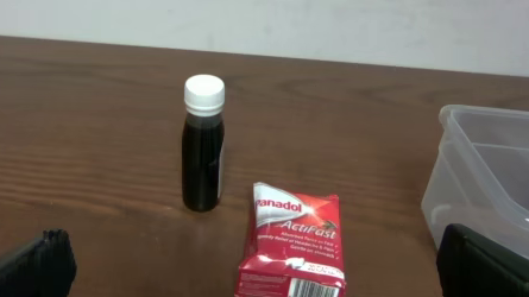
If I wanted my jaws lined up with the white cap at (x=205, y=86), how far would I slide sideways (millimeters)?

Left by 30 millimeters.

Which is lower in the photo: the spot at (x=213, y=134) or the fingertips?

The fingertips.

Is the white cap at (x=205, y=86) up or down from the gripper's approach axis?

Down.

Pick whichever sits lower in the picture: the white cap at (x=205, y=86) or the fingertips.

The fingertips.

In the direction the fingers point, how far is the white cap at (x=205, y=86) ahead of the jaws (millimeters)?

Approx. 189 millimeters.

